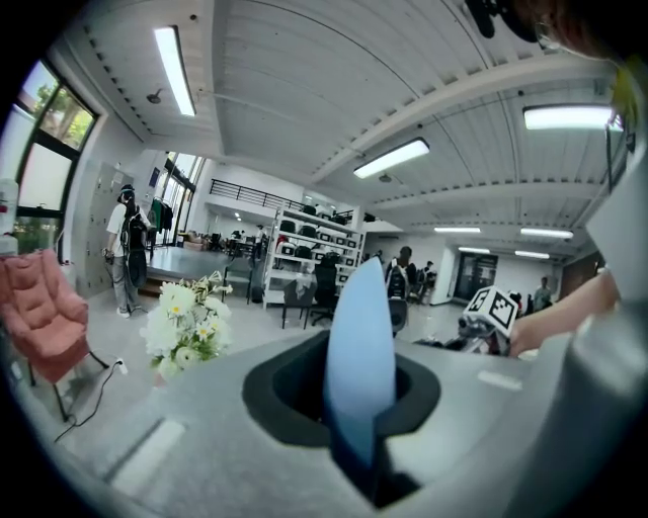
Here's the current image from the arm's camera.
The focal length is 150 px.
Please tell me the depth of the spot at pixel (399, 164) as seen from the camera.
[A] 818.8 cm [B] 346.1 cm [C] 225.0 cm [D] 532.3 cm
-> C
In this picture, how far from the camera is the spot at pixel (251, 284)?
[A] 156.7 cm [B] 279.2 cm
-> B
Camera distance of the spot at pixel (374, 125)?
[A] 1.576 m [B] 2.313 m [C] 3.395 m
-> A
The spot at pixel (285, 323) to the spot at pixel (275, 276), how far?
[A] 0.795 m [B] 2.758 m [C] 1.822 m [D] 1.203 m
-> A
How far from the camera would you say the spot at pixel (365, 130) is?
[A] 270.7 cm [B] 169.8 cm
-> B
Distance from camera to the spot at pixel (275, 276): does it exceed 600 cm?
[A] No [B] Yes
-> A
